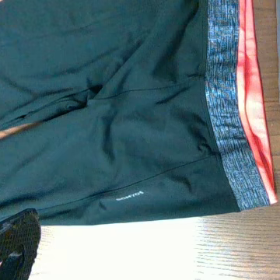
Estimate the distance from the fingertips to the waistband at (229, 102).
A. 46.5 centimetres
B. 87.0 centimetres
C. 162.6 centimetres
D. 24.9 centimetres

D

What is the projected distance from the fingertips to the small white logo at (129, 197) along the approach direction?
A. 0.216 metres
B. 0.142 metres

A

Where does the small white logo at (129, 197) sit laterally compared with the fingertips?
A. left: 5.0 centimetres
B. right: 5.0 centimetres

A

